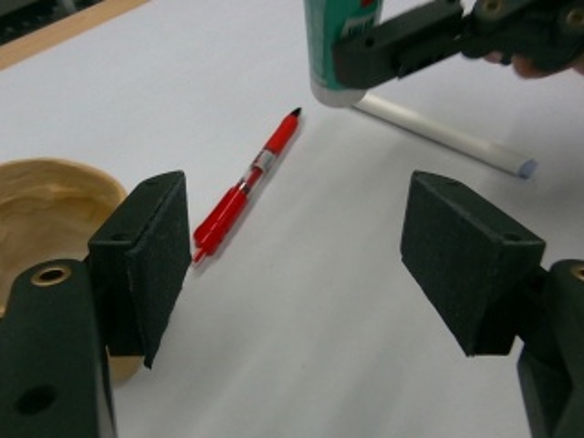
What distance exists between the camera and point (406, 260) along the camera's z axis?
4.52 inches

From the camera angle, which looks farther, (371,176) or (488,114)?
(488,114)

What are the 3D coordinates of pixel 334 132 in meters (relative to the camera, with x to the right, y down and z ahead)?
(0.030, -0.062, 0.285)

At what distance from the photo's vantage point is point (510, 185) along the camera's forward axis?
0.250m

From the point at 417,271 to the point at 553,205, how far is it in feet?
0.590

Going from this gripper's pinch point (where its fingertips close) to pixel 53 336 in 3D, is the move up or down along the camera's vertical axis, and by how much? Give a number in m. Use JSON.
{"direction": "down", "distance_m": 0.022}

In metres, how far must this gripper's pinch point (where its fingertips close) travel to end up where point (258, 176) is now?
0.142

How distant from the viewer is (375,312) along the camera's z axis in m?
0.196

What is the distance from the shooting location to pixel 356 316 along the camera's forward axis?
0.194 m

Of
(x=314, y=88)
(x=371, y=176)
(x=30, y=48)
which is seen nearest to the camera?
(x=314, y=88)

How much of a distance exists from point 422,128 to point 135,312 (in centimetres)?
24.5

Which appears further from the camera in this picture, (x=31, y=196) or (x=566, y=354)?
(x=31, y=196)

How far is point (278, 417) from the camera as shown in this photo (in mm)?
165

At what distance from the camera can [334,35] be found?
0.133 meters

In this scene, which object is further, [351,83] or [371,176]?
[371,176]

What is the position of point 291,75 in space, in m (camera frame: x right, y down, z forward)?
(-0.001, -0.121, 0.335)

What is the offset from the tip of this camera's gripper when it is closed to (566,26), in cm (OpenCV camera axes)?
(7.8, -4.9, 0.6)

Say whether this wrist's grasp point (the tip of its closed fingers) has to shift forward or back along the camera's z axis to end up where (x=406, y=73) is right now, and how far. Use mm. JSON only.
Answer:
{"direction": "forward", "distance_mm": 28}

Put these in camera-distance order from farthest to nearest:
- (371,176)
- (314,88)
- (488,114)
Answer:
1. (488,114)
2. (371,176)
3. (314,88)

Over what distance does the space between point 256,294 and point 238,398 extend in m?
0.051

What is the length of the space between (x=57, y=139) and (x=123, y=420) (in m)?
0.216

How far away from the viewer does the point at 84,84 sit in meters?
0.332

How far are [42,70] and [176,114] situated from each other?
0.155 meters

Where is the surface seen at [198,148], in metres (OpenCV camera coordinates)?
(-0.066, -0.050, 0.276)

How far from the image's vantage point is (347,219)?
23.3 centimetres

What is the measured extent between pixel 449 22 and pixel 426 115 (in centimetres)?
16.1

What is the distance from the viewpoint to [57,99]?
1.048ft
